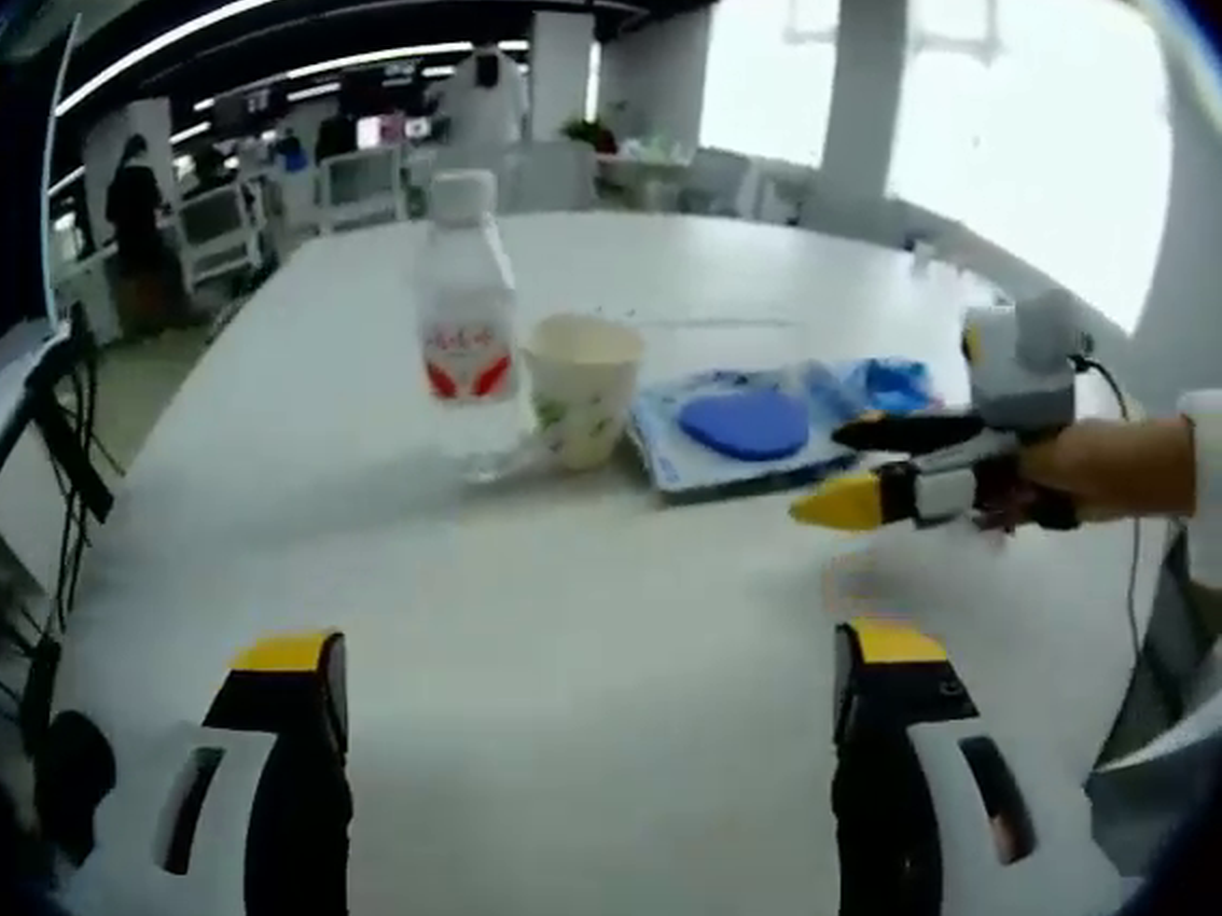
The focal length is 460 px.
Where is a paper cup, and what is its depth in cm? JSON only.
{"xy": [582, 389], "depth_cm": 24.7}
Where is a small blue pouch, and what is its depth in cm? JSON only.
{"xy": [893, 384], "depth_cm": 37.7}
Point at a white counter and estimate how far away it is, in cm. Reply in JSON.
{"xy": [557, 621], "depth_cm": 20.7}
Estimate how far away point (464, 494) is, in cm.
26.9
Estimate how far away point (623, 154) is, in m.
2.890
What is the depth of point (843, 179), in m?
2.309
